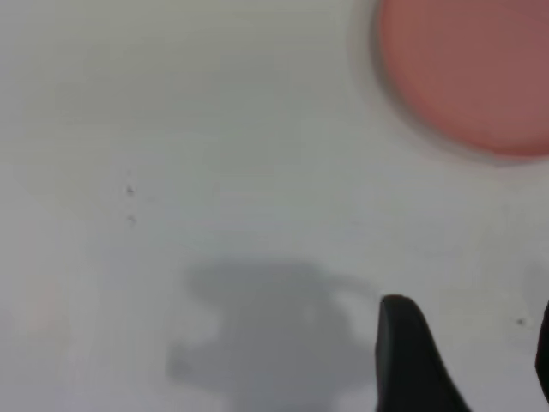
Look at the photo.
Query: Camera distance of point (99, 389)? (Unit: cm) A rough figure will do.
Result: 33 cm
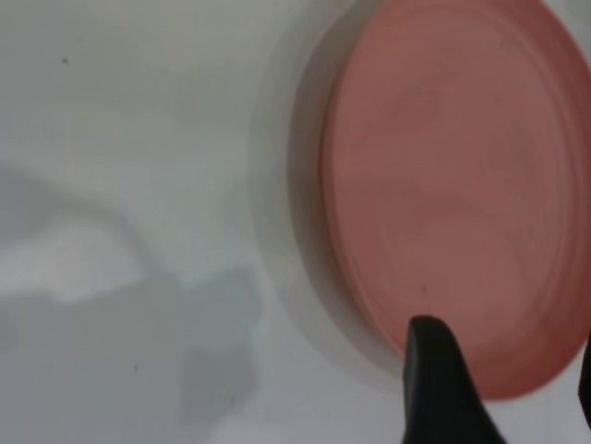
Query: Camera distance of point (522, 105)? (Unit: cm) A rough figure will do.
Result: 28 cm
